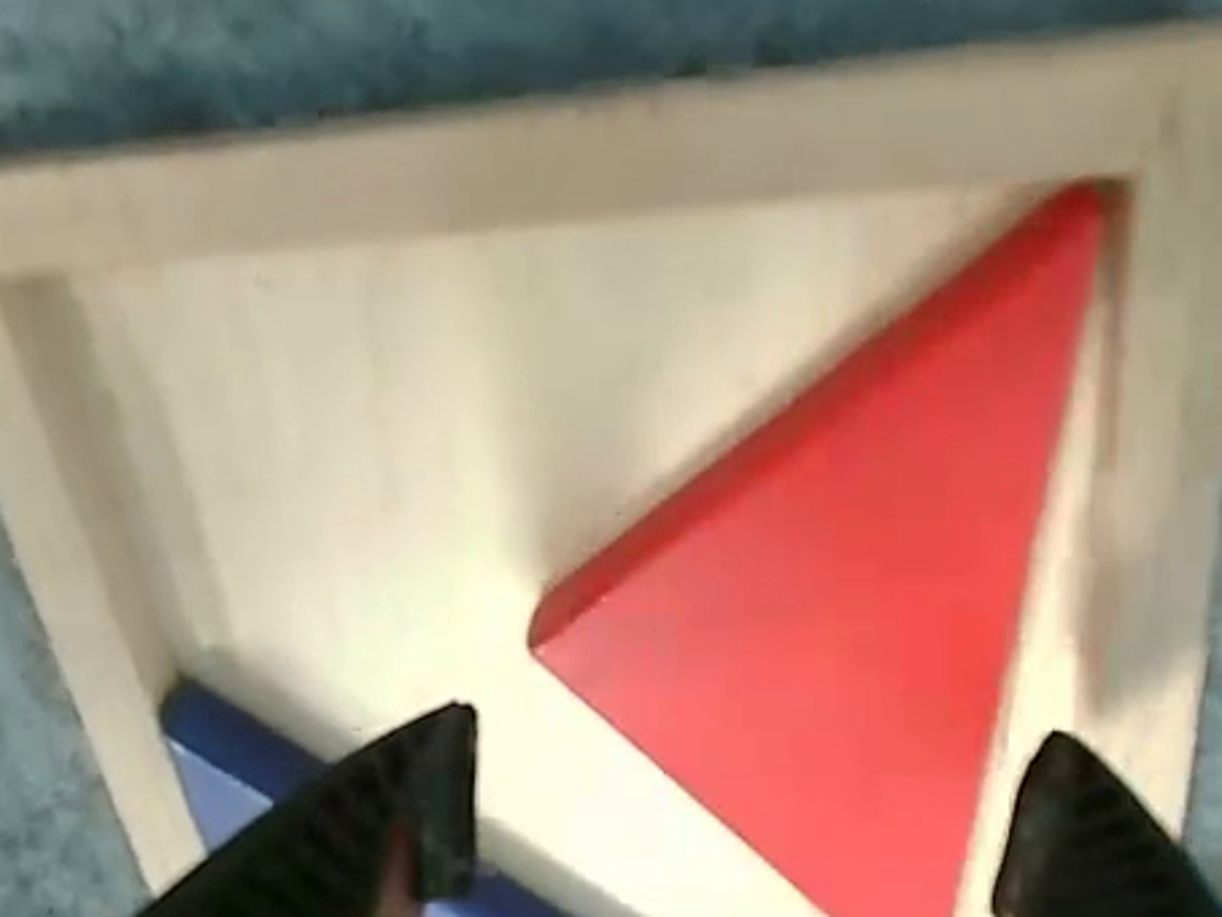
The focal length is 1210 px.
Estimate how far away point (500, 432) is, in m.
0.123
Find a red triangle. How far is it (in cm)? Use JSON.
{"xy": [834, 600], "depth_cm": 12.0}
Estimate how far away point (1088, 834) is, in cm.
10.0
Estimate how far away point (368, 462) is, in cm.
12.7
